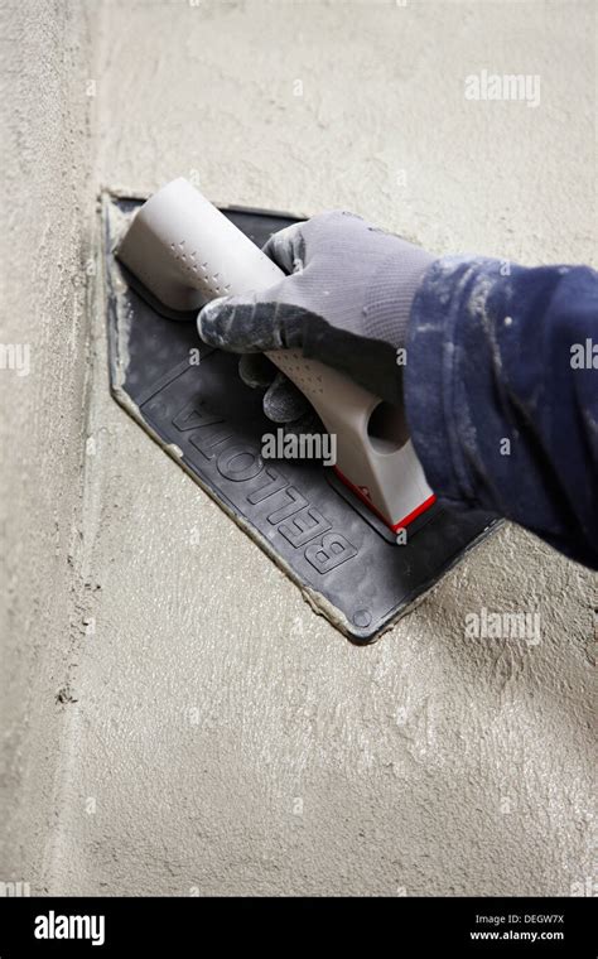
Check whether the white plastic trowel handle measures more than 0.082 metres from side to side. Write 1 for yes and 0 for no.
0
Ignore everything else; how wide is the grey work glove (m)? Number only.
0.103
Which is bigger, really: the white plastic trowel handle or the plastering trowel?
plastering trowel
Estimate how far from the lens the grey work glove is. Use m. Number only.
0.753
